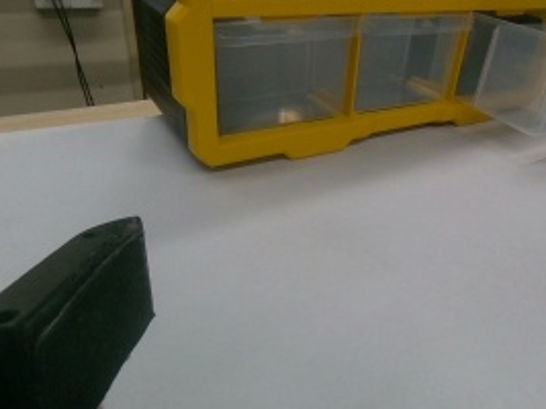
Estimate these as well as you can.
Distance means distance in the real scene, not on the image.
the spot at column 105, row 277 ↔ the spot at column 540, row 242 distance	27.8 cm
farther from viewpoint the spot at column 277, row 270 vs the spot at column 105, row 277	the spot at column 277, row 270
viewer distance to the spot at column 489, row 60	37.7 cm
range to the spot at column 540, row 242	27.0 cm
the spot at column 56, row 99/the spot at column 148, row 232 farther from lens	the spot at column 56, row 99
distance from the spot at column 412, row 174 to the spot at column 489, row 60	13.6 cm
